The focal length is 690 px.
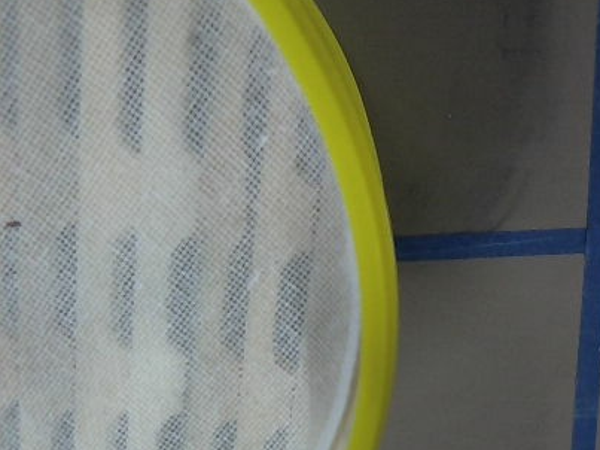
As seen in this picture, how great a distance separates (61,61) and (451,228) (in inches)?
5.71

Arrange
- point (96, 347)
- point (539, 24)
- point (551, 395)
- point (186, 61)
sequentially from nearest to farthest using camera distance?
point (186, 61)
point (96, 347)
point (539, 24)
point (551, 395)

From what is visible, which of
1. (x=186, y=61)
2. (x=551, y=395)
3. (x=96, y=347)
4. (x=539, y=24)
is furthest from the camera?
(x=551, y=395)

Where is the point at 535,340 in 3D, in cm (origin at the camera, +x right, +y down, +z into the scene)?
(9.1, 4.5, 25.8)

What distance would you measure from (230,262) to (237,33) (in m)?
0.05

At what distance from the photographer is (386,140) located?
0.24 metres

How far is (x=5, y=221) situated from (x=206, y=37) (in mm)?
66

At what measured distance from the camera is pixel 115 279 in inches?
6.81

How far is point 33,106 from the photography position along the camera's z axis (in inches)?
6.45

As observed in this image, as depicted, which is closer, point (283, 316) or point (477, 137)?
point (283, 316)

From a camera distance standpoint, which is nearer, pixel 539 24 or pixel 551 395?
pixel 539 24

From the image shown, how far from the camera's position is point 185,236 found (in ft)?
0.55

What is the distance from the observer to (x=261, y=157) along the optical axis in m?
0.16

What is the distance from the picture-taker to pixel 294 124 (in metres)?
0.16

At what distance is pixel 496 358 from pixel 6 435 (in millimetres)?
171

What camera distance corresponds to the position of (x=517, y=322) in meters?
0.26

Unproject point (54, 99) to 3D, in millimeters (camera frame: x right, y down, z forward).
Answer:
(-55, -28, 163)

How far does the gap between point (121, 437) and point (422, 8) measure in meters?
0.16

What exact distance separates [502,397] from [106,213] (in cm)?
17.4

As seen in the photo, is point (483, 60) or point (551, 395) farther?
point (551, 395)

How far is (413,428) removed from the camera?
0.894 ft

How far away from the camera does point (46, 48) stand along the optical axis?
160 mm

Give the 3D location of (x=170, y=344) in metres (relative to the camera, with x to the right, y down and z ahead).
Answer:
(-0.032, 0.030, 0.176)
